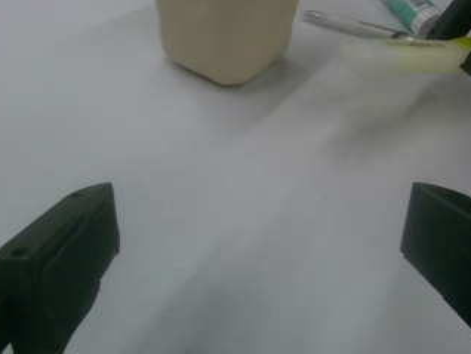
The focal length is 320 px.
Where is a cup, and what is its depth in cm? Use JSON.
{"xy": [227, 36], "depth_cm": 19.7}
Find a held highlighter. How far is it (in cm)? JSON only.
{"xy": [415, 55], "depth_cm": 17.5}
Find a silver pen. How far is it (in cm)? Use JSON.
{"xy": [348, 24], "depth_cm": 29.6}
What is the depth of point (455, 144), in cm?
20.8
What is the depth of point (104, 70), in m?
0.24
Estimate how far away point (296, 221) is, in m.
0.17
